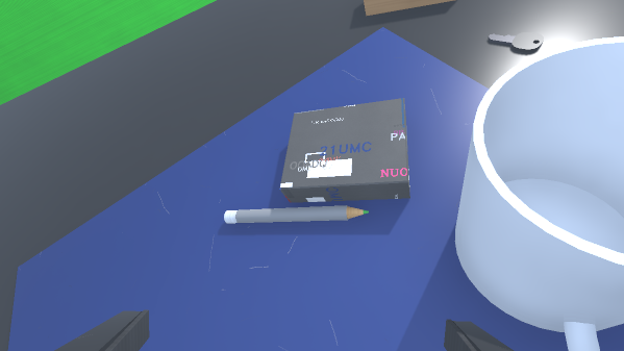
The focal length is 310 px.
Guess how far the key at pixel [520, 41] is from the lens. Report lengths in m.
Its depth is about 0.242 meters.
How far does the camera sit from the box at pixel [348, 154] (m)?
I'd say 0.208 meters.
Camera-to-spot at [477, 207] range (m)?
The depth is 0.114 meters.
Distance from camera: which is greater, the spot at [71, 268] or the pen at pixel [293, 215]?
That would be the spot at [71, 268].
